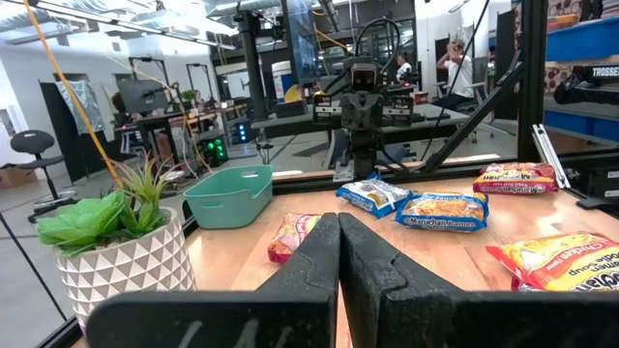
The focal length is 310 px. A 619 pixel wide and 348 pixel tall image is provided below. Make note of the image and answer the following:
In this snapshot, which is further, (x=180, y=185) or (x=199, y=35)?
(x=199, y=35)

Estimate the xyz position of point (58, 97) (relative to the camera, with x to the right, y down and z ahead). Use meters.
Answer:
(-4.067, -1.284, 4.977)

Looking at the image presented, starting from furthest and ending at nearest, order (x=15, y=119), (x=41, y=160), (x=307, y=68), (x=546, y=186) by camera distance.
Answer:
1. (x=15, y=119)
2. (x=41, y=160)
3. (x=307, y=68)
4. (x=546, y=186)

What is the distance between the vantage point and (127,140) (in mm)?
5157

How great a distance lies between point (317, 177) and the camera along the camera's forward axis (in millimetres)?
825

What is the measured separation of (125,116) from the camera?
13.855ft

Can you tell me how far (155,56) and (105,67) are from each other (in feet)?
2.85

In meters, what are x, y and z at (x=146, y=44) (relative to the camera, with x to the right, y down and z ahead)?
(-2.745, -2.196, 5.162)

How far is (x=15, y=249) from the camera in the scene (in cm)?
287.9

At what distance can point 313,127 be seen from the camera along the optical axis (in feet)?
3.73

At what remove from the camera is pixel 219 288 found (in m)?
0.43

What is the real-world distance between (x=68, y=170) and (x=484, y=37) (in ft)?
21.19

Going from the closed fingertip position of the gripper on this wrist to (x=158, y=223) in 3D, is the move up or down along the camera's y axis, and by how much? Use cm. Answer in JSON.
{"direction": "down", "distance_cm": 3.5}

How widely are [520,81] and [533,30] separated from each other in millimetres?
99

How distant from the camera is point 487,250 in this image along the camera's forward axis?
39.7cm

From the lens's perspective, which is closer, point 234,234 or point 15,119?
point 234,234

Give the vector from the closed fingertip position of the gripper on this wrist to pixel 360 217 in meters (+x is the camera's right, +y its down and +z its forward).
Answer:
(0.082, 0.057, 0.485)

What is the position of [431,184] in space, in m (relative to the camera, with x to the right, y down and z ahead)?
(0.271, 0.016, 0.705)

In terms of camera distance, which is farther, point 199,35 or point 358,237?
point 199,35

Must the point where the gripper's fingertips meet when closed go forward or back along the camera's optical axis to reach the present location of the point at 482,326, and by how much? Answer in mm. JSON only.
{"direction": "back", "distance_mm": 74}

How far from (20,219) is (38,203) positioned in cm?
51.1

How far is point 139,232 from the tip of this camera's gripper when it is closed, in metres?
0.31

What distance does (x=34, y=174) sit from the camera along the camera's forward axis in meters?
4.94

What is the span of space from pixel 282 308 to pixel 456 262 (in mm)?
437

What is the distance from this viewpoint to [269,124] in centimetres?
115.8

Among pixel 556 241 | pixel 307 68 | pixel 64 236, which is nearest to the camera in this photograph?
pixel 64 236

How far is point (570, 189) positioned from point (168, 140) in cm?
467.0
